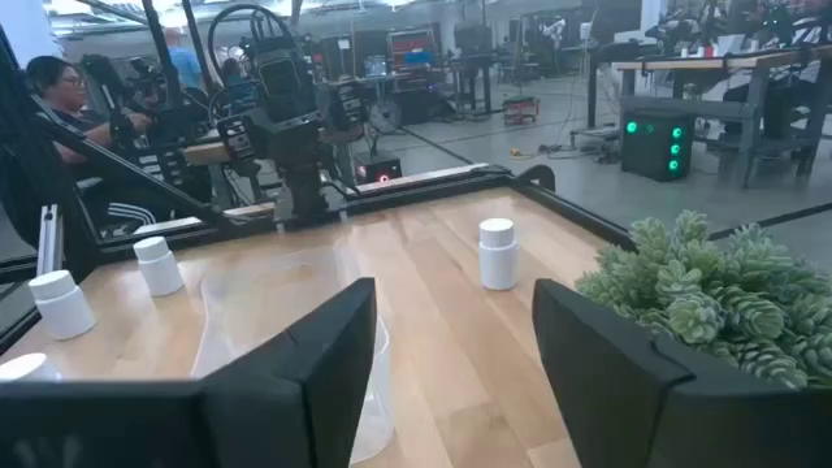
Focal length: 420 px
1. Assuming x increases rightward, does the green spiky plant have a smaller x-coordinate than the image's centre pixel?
no
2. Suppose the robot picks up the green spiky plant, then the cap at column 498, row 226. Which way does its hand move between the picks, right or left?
left
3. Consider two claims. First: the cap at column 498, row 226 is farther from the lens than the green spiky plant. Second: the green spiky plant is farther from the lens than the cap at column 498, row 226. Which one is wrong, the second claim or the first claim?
the second claim
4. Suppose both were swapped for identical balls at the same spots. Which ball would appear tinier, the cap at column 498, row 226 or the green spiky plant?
the cap
